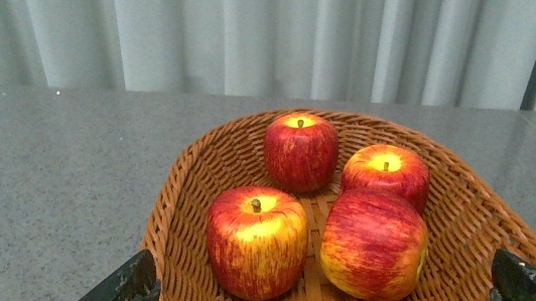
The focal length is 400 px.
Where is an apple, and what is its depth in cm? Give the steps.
Location: (376, 236)
Edge pixels: (364, 299), (386, 191)
Size in the image = √((386 − 364)² + (299 − 191)²) = 110 px
Actual size ≈ 7.0 cm
Distance = focal length × actual size / size in the image = 400 × 7.0 / 110 = 25.5 cm
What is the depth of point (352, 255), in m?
0.24
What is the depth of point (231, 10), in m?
0.58
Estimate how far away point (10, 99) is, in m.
0.62
